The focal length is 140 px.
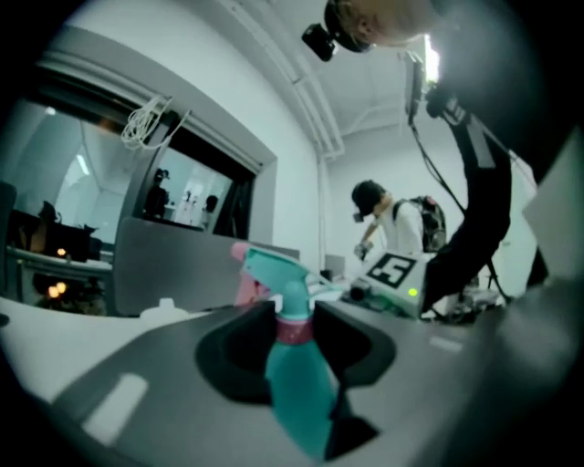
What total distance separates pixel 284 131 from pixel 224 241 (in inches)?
52.08

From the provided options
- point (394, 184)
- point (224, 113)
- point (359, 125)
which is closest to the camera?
point (224, 113)

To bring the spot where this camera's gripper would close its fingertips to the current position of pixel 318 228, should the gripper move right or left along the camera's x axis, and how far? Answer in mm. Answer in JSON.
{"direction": "right", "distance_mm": 353}

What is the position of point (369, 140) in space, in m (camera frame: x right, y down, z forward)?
(1.407, -1.757, 2.065)

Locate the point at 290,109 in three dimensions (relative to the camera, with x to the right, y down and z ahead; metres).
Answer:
(-0.034, -1.610, 1.413)

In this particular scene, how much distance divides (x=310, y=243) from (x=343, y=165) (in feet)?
5.483

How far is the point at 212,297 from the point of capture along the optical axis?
0.376 metres

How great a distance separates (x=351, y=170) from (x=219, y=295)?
2548 millimetres

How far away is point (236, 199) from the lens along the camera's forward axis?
111.0 cm

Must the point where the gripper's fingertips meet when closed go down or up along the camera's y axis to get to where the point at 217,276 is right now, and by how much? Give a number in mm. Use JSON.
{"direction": "down", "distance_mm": 84}

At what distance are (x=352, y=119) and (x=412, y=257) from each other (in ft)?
10.162

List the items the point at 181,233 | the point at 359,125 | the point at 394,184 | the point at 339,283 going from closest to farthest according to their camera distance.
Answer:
1. the point at 181,233
2. the point at 339,283
3. the point at 394,184
4. the point at 359,125

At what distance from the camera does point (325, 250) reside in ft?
6.056

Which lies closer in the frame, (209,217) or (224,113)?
(224,113)

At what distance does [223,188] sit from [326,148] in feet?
6.019

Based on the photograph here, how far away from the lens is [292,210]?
1206 millimetres

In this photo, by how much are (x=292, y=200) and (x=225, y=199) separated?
62.3cm

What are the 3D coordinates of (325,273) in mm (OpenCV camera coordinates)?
(245, 298, 1014)

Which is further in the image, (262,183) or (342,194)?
(342,194)

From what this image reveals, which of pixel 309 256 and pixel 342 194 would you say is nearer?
pixel 309 256

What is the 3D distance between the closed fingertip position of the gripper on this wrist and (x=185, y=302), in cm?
39.3

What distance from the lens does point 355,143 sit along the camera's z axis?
2.200 m

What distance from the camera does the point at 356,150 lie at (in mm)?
2172

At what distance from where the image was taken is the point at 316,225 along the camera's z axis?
5.902 ft

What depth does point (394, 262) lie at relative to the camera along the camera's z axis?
15.4 centimetres

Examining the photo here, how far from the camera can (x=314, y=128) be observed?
5.412 ft

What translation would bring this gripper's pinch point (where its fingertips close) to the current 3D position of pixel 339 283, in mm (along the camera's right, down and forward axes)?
(379, 354, 963)
